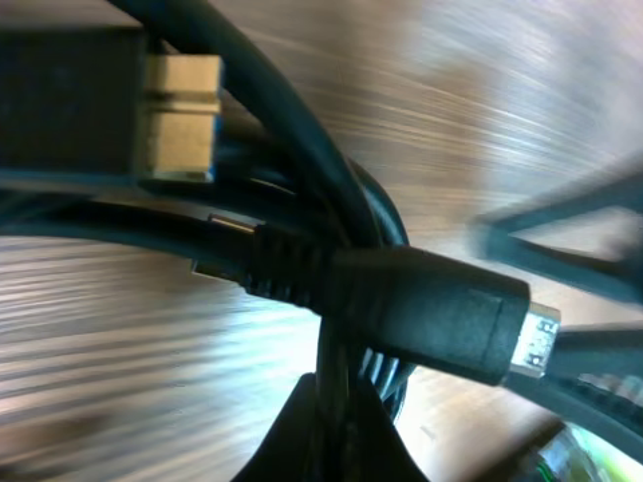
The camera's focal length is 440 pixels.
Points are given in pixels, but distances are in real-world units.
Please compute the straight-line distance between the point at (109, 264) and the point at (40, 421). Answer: Roughly 44 mm
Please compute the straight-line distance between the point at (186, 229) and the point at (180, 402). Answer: Roughly 67 mm
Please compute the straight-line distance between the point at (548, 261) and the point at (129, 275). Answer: Roughly 147 mm
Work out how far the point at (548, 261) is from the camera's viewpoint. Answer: Roughly 166 mm
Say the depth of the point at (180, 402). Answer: Roughly 131 mm
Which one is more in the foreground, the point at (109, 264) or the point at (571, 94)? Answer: The point at (109, 264)
